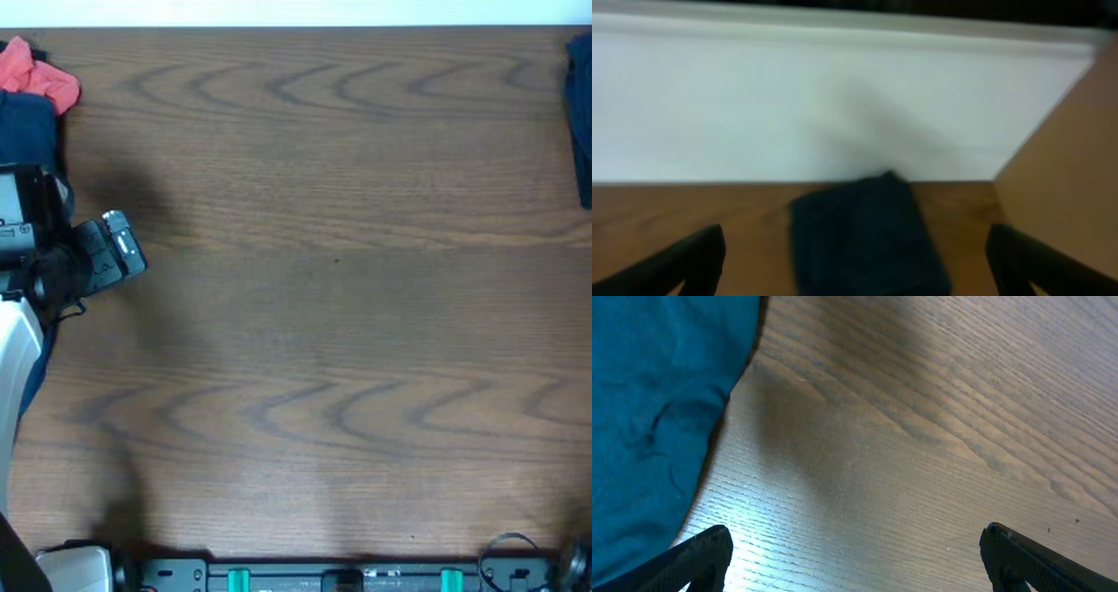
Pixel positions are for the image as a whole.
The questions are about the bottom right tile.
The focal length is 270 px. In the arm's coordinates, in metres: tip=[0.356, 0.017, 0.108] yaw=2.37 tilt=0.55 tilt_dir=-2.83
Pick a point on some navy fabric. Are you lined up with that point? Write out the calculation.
Navy fabric: at (649, 403)
Where the gripper would land: (814, 490)
Gap right in the picture ≈ -0.101 m
Gap up in the picture ≈ 0.058 m
Picture right, in the arm's axes = (cos(yaw), sin(yaw)) = (cos(2.37), sin(2.37)) = (-0.717, 0.697)
Picture up, in the arm's axes = (-sin(yaw), cos(yaw)) = (-0.697, -0.717)
Move = gap right * picture right + gap up * picture up = -0.101 * (-0.717, 0.697) + 0.058 * (-0.697, -0.717) = (0.032, -0.112) m
New position = tip + move = (0.356, 0.017) + (0.032, -0.112) = (0.388, -0.095) m
Length of the move = sqrt(0.032^2 + (-0.112)^2) = 0.116 m
Lined up (within 0.02 m)? 0.116 >= 0.02, so no
